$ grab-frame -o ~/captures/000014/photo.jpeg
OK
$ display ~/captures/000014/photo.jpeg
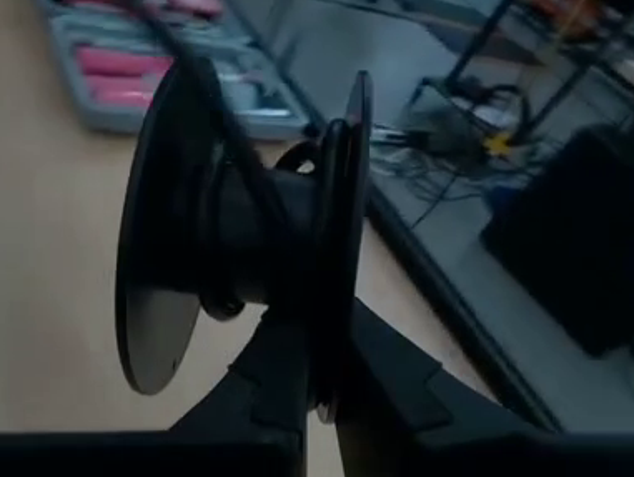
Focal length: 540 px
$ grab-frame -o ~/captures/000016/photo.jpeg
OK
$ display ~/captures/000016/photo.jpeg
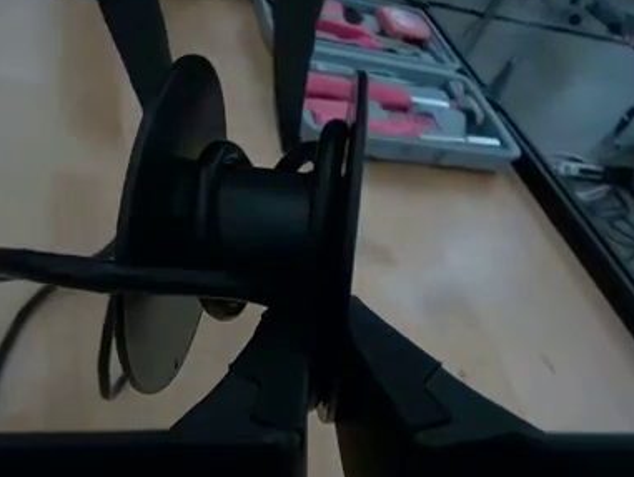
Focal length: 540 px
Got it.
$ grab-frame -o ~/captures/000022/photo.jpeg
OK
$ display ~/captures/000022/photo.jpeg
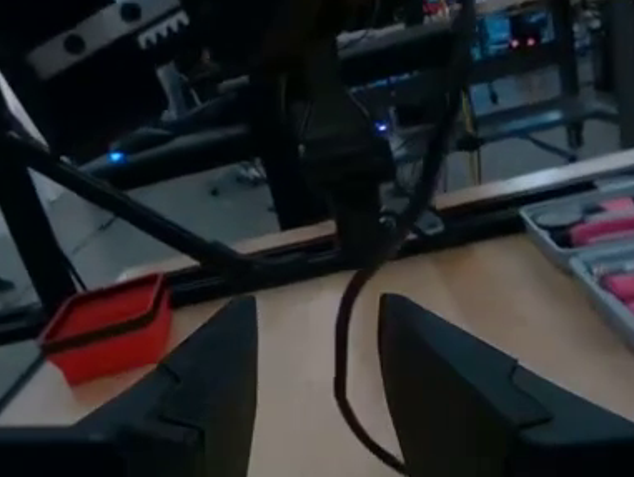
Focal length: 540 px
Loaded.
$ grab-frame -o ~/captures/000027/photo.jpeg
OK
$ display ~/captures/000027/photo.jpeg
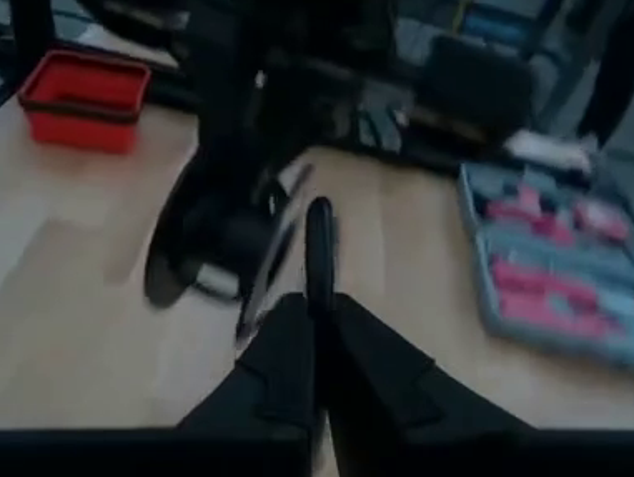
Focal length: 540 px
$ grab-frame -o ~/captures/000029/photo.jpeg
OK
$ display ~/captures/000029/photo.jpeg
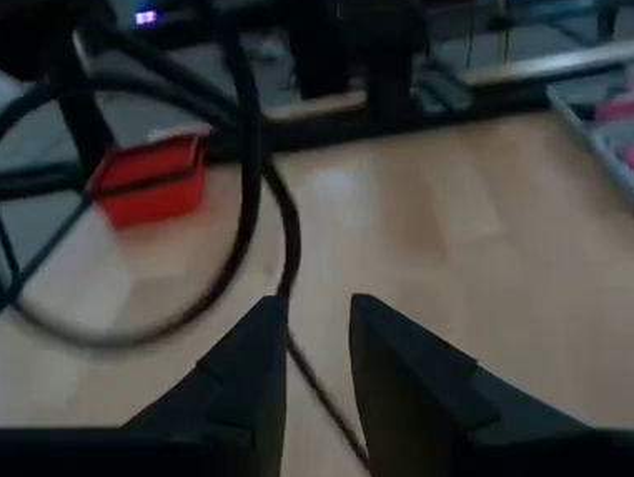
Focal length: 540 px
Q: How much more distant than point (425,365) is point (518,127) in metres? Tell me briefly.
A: 0.48 m.
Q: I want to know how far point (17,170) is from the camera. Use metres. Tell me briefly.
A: Roughly 0.71 m.
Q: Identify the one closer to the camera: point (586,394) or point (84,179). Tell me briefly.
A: point (586,394)
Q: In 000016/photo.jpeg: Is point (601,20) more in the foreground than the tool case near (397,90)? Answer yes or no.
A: no
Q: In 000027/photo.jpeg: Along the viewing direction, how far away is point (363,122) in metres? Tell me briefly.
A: Looks like 0.65 m.
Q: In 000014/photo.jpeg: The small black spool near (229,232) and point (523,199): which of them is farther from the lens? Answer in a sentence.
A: My answer is point (523,199).
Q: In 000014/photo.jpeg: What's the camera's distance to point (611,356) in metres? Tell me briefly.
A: Depth: 2.09 m.
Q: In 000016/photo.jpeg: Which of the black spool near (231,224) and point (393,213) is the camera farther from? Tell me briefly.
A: Probably point (393,213).
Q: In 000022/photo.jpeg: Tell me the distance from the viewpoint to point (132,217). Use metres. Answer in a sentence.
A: That's 0.57 m.
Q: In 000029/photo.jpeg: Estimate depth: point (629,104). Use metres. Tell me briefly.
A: About 0.51 m from the camera.
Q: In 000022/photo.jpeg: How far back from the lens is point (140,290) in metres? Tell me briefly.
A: Estimated at 0.56 m.
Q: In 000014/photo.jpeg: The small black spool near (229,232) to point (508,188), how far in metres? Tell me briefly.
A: About 2.48 m, straight-line.
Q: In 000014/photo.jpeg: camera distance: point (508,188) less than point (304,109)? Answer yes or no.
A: no
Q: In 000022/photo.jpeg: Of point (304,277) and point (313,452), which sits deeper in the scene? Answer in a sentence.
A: Point (304,277) sits farther back.
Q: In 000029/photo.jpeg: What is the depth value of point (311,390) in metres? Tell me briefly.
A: Depth: 0.31 m.
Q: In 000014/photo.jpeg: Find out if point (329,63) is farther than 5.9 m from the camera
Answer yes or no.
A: no
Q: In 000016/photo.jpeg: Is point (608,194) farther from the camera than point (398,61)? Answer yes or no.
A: yes
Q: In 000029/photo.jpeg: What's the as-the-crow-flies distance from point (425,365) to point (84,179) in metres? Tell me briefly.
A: Looks like 0.65 m.
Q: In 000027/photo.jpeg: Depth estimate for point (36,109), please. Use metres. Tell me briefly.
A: Looks like 0.48 m.
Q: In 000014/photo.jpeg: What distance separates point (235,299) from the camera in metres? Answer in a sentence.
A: It's about 0.11 m away.
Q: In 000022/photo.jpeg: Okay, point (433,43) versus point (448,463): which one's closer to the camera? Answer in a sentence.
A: Point (448,463) is closest.
